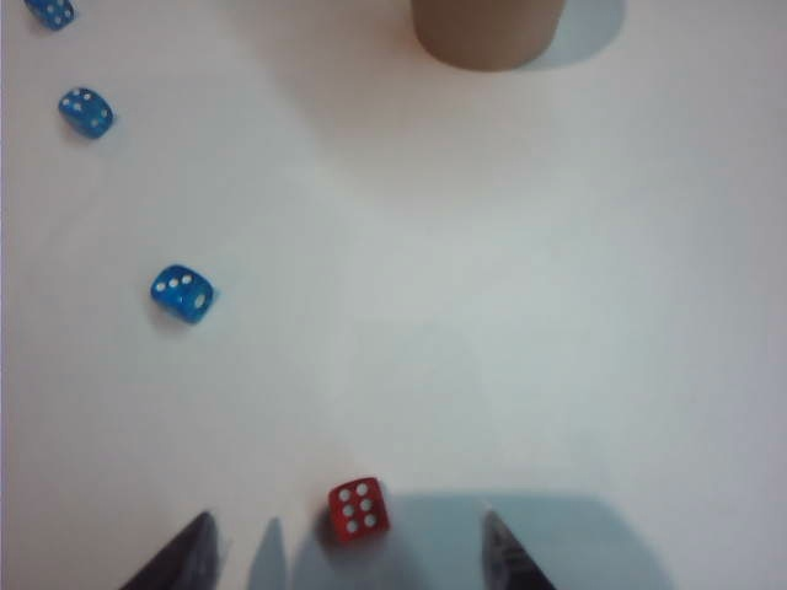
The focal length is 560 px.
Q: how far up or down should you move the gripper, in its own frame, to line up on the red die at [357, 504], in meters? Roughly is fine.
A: Move the gripper 0.02 m down.
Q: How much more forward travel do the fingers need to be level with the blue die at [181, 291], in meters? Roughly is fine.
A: About 0.06 m along the axis.
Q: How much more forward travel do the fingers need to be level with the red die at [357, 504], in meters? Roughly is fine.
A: About 0.02 m along the axis.
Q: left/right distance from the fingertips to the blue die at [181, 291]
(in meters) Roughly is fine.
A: Just about 0.05 m to the left.
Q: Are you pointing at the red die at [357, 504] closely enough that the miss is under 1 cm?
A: No
